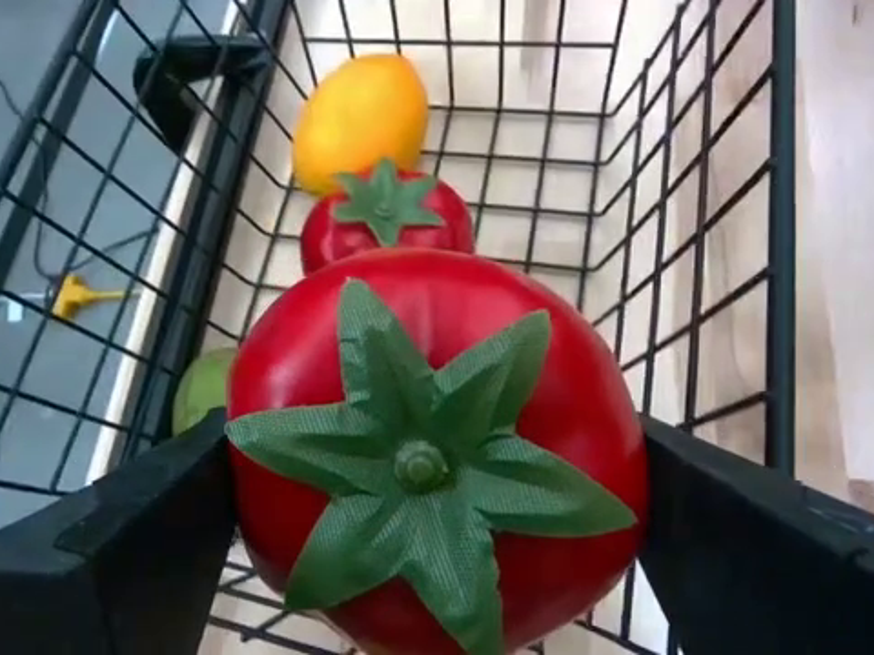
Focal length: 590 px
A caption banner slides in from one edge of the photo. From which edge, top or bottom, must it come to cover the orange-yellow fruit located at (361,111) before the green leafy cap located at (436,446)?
top
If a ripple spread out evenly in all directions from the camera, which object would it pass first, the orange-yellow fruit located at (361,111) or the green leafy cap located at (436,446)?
the green leafy cap
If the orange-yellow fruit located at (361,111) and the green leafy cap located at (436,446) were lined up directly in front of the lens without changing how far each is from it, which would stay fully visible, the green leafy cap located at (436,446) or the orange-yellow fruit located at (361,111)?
the green leafy cap
